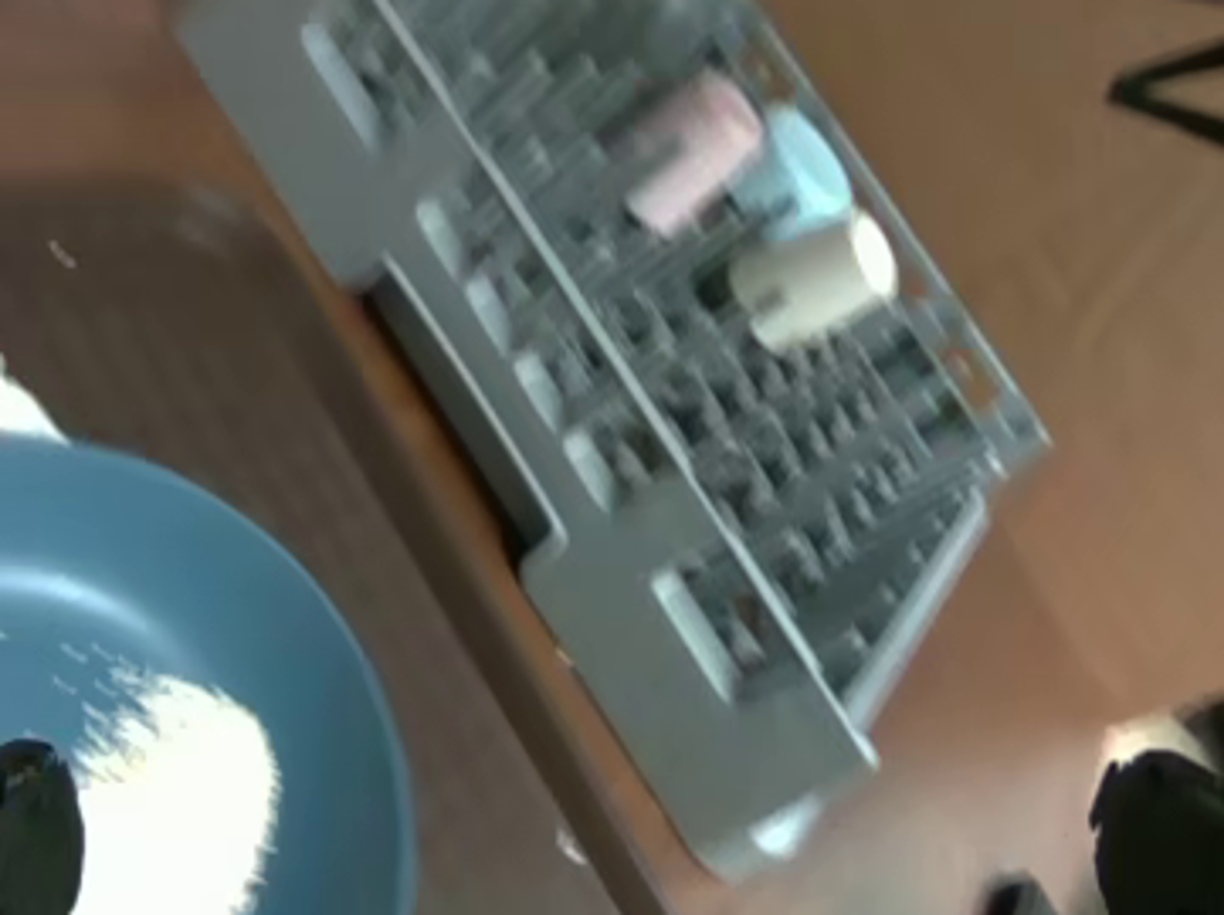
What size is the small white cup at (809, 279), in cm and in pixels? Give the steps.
True size ≈ 9.9 cm
Opposite edges: (748, 310), (888, 240)
Apparent size = sqrt((888 - 748)^2 + (310 - 240)^2) = 157 px
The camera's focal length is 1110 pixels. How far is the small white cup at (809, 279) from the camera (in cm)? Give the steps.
Depth = focal length * true size / apparent size = 1110 * 9.9 / 157 = 70.0 cm
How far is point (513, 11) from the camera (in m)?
0.65
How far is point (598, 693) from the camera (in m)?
0.49
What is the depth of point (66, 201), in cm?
41.6
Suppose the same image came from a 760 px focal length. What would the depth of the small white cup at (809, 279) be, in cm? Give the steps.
Depth = focal length * true size / apparent size = 760 * 9.9 / 157 = 47.9 cm
